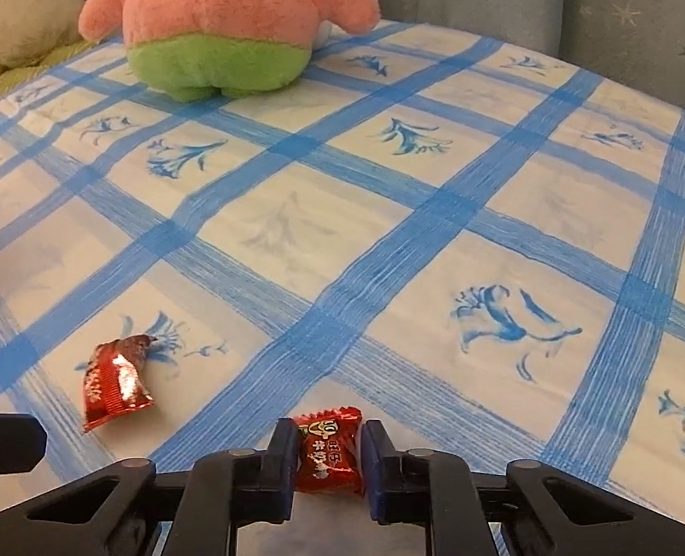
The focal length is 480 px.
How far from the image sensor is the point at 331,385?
191 millimetres

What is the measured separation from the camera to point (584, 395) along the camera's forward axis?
0.585 feet

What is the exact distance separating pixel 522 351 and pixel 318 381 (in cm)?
8.7

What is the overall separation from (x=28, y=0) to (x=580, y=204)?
1348 millimetres

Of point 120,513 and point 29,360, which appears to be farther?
point 29,360

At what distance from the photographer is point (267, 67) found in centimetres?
36.0

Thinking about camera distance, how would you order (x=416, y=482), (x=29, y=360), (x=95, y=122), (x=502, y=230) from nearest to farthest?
1. (x=416, y=482)
2. (x=29, y=360)
3. (x=502, y=230)
4. (x=95, y=122)

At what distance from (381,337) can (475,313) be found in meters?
0.04

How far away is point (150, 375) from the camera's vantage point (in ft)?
0.66

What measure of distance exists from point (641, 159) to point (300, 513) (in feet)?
1.09

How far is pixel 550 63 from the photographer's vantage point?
44.9 centimetres

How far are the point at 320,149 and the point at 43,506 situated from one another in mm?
285

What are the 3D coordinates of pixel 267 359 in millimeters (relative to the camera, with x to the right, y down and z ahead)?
(-32, 34, 203)

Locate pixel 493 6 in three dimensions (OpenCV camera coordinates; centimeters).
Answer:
(17.1, -31.1, 47.3)

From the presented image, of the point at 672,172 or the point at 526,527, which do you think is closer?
the point at 526,527

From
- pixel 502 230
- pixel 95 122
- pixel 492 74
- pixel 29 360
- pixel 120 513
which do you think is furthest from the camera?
pixel 492 74

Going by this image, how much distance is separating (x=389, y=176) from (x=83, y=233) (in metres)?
0.20

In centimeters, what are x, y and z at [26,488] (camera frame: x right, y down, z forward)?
(-13.4, 8.7, 15.9)

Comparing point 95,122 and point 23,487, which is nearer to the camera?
point 23,487

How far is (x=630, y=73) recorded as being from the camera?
0.47 metres

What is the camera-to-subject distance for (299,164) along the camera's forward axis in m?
0.31

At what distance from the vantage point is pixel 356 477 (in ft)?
0.43

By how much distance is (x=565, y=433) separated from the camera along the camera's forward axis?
167 millimetres
